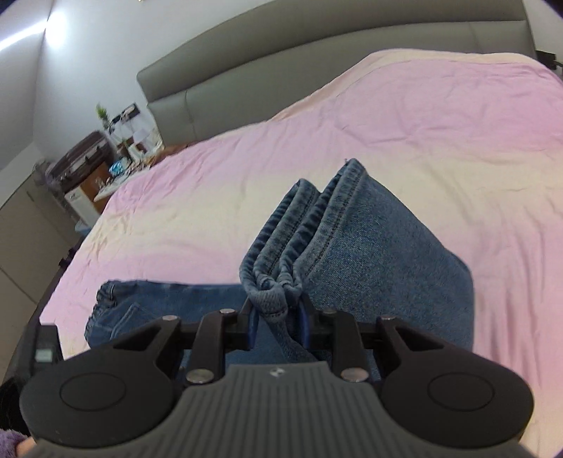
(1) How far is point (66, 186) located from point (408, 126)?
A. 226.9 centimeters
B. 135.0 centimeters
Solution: A.
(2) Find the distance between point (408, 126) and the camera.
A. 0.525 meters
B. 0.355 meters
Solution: A.
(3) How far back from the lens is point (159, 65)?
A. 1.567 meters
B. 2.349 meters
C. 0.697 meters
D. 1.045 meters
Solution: D.
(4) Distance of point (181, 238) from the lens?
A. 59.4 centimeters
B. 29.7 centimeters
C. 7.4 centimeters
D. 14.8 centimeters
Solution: A.
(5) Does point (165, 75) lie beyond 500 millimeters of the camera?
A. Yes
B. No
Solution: A.
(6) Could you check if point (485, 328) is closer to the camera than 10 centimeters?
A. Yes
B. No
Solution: B.
